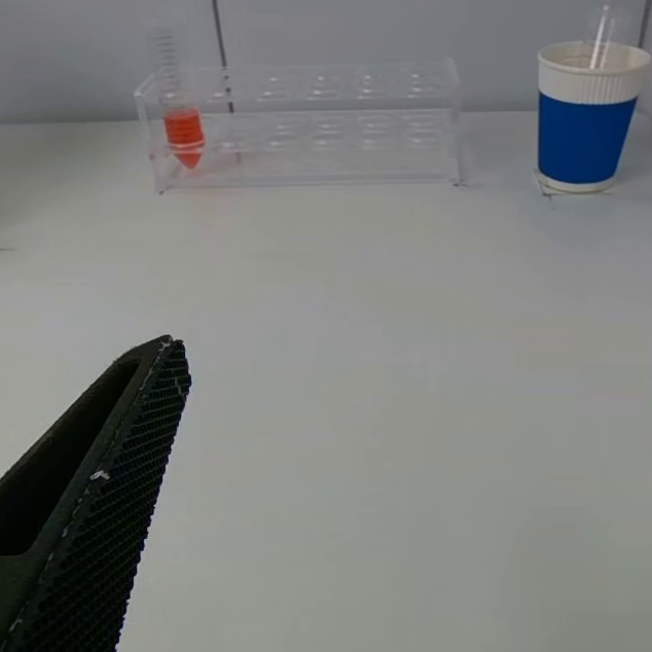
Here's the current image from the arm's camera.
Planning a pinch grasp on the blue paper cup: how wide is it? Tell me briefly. The blue paper cup measures 64 millimeters across.
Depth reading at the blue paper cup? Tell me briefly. The depth of the blue paper cup is 450 millimeters.
